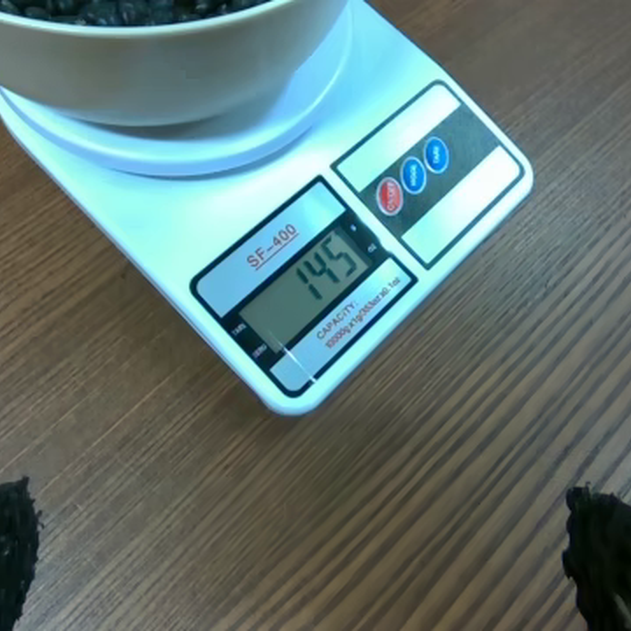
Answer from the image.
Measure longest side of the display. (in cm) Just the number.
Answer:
4.9
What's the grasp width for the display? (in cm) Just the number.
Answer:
2.0
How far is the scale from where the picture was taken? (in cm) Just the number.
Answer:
21.4
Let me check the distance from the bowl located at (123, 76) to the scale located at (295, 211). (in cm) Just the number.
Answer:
8.3
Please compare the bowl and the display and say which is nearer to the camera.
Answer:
bowl
